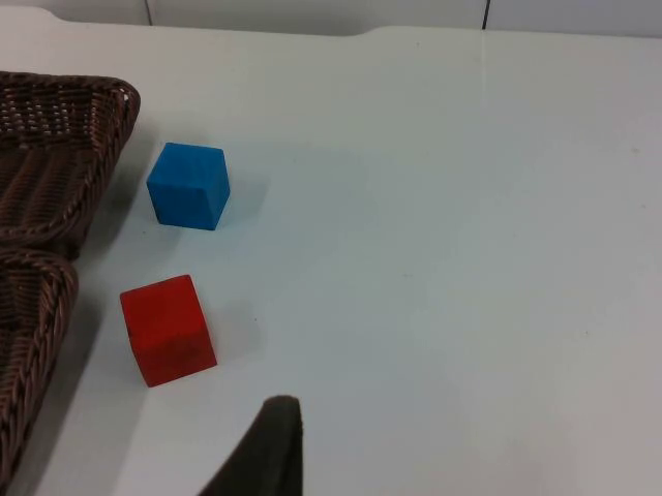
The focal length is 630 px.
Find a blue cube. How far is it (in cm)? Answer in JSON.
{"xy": [187, 181], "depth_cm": 49.3}
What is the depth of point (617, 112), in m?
0.620
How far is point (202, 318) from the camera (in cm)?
40.7
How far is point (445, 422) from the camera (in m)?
0.409
